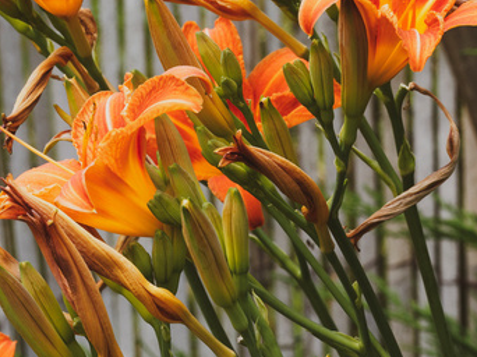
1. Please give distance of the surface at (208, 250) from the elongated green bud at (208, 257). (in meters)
0.003 meters
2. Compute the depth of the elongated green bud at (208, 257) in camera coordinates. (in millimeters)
492 millimeters
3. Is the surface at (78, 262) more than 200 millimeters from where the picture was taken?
yes
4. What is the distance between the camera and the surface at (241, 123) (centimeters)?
53.7 centimeters
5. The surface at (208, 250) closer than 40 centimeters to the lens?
no
